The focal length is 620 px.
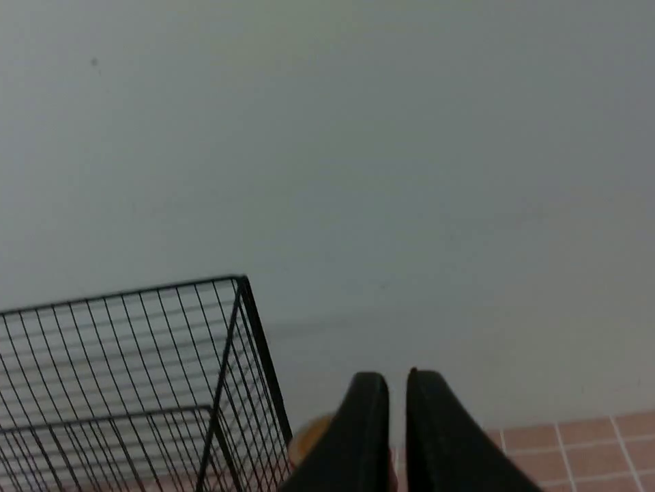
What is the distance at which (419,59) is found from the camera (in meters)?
0.440

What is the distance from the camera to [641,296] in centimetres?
49.2

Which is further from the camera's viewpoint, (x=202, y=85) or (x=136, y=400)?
(x=136, y=400)

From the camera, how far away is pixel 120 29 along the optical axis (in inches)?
18.01

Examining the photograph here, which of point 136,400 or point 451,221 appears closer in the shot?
point 451,221

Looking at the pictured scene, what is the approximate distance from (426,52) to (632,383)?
334 millimetres

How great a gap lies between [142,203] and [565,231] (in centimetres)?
33.8

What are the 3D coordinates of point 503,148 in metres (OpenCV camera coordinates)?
(0.132, -0.073, 0.457)

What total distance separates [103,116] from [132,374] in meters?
0.236

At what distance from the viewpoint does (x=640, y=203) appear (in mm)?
461

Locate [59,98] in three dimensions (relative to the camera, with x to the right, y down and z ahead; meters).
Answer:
(-0.203, -0.111, 0.484)

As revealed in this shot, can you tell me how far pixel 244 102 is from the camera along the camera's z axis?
0.467 metres

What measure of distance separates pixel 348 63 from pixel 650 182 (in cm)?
24.2

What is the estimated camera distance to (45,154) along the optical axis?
50.4cm

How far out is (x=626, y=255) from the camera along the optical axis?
0.479m

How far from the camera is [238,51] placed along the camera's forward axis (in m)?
0.453

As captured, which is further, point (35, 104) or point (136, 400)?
point (136, 400)

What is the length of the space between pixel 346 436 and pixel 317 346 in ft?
1.512

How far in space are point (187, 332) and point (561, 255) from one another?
0.325m

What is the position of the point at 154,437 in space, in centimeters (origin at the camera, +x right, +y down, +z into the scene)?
(-16.5, 18.3, 60.2)

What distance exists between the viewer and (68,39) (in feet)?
1.524
